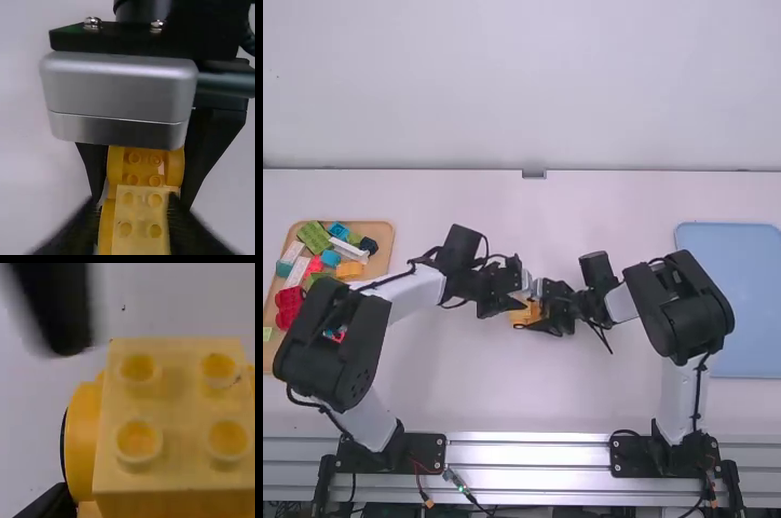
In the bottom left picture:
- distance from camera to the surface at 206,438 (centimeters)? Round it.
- Its depth is about 7 cm.
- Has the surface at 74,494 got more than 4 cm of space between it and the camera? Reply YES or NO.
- YES.
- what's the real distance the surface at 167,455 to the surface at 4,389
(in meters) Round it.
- Somewhere around 0.09 m.
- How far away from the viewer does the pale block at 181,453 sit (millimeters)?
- It's 72 mm away.
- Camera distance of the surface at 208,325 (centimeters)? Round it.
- Its depth is about 14 cm.
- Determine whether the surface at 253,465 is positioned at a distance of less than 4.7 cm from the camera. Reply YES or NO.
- NO.
